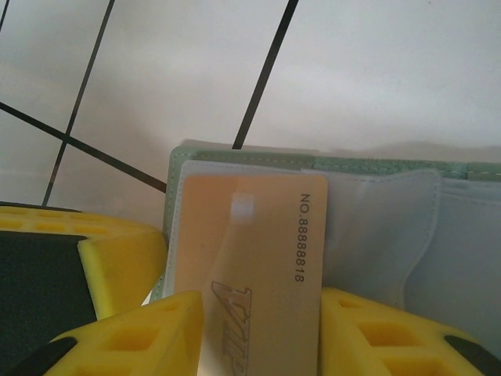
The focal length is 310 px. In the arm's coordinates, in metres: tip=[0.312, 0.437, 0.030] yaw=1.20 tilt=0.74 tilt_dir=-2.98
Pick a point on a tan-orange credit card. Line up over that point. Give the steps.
Tan-orange credit card: pixel (249, 250)
Where the gripper would land: (257, 305)
Offset right in the picture: about -0.002 m
Offset up in the picture: about 0.016 m
Picture right, in the arm's axes = (cos(yaw), sin(yaw)) = (cos(1.20), sin(1.20)) = (0.362, 0.932)
Picture up, in the arm's axes = (-sin(yaw), cos(yaw)) = (-0.932, 0.362)
Move = offset right * picture right + offset up * picture up = -0.002 * (0.362, 0.932) + 0.016 * (-0.932, 0.362) = (-0.016, 0.004) m
Target = tip + move = (0.312, 0.437) + (-0.016, 0.004) = (0.296, 0.441) m
Length of the move = sqrt((-0.016)^2 + 0.004^2) = 0.016 m
Lined up before moving (within 0.02 m)? 0.016 < 0.02, so yes
